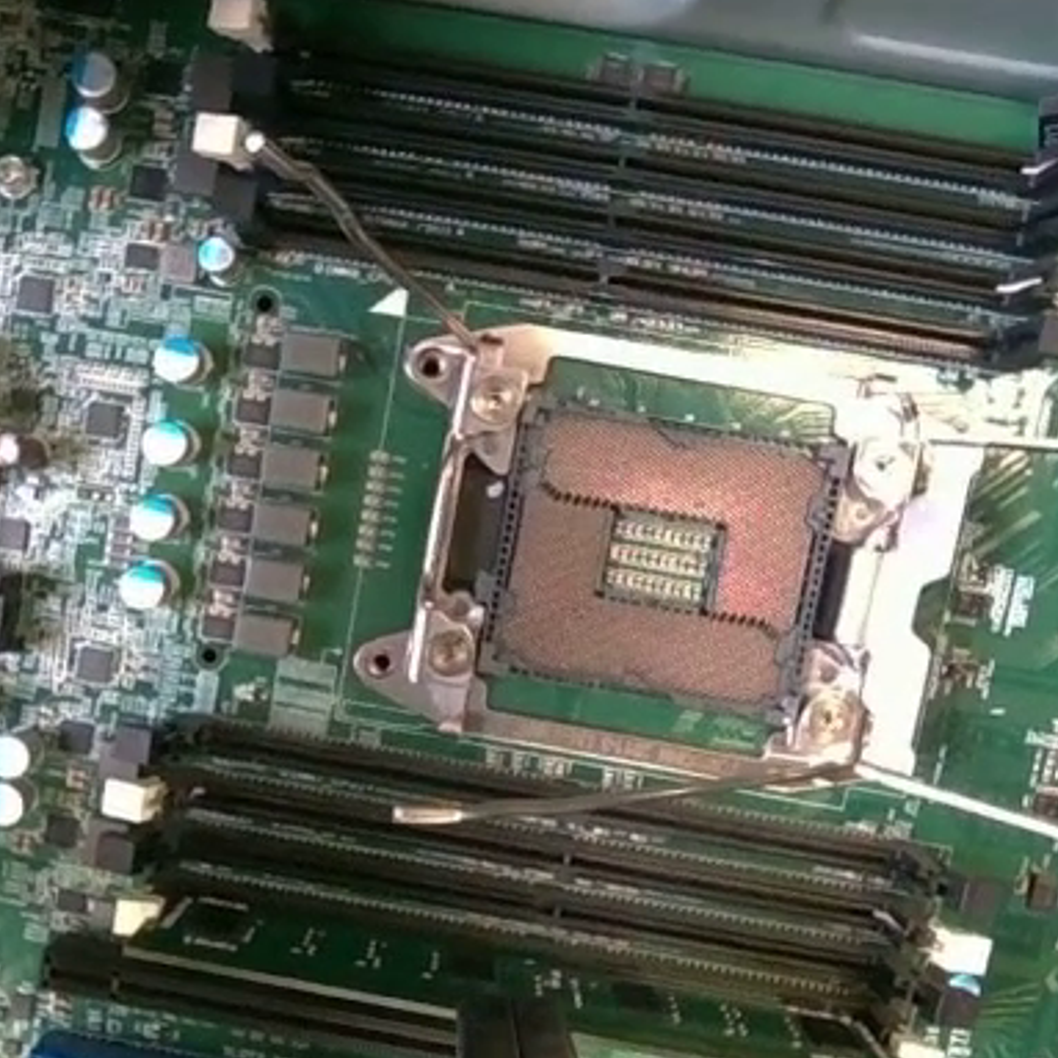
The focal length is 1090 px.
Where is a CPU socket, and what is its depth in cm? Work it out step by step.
Location: (669, 584)
Endpoints: (436, 507), (918, 591)
Apparent size = √((918 - 436)² + (591 - 507)²) = 489 px
Actual size ≈ 8.7 cm
Depth = focal length · actual size / apparent size = 1090 · 8.7 / 489 = 19.4 cm
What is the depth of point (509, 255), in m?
0.195
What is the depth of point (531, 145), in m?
0.194
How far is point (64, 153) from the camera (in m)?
0.202
